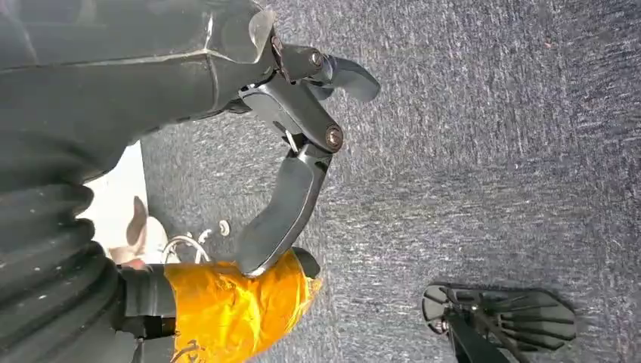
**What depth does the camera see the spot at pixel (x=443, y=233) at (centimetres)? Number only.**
58.1

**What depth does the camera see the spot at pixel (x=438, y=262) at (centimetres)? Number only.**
58.9

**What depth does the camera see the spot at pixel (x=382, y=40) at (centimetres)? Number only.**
61.6

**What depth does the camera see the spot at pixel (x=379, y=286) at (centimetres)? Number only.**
66.3

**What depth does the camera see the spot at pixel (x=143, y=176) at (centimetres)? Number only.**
120.1

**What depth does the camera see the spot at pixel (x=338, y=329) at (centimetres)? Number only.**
73.4

